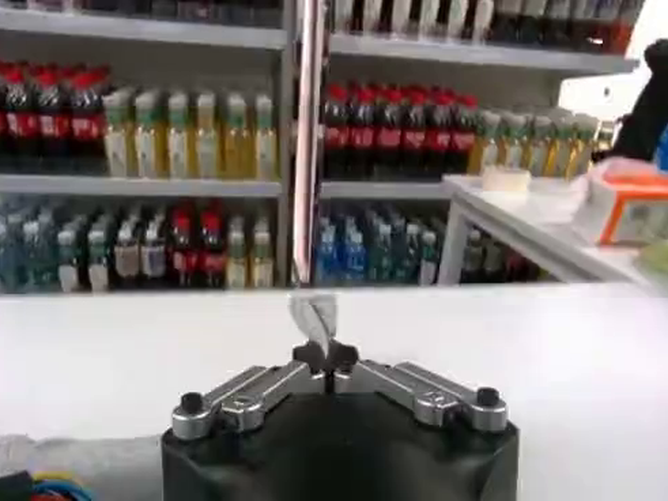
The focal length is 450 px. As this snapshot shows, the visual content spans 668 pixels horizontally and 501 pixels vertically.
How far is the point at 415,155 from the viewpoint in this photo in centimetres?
123.3

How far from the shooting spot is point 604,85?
146.9cm

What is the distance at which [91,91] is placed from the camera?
104.6 cm

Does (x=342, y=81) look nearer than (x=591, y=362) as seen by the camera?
No

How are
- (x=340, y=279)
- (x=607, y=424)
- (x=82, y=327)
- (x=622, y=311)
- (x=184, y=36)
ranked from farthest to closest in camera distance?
(x=340, y=279) → (x=184, y=36) → (x=622, y=311) → (x=82, y=327) → (x=607, y=424)

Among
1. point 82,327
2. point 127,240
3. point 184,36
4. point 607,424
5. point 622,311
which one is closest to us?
point 607,424

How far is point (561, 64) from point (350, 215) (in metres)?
0.706

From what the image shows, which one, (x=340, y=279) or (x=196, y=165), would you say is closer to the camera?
(x=196, y=165)

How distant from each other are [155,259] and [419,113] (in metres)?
0.795

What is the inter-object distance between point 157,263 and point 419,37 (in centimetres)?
89.7

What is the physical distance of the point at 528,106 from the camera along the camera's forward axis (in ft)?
5.141

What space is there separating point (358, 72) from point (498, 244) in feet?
2.214

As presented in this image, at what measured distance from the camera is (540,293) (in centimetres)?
49.7

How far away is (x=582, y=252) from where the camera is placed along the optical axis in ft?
2.139

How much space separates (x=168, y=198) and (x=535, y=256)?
1.011 m

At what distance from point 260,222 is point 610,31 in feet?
3.618

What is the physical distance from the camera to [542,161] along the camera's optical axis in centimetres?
130.9

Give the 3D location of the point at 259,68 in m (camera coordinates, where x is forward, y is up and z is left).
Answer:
(1.402, 0.565, 0.235)

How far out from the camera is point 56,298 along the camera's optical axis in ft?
1.298

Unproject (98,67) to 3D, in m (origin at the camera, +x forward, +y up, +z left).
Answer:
(1.177, 0.488, 0.630)

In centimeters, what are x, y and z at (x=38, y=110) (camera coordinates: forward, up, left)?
(101.9, 32.5, 69.0)

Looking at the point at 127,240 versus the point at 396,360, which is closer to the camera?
the point at 396,360

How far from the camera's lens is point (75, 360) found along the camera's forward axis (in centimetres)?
32.0
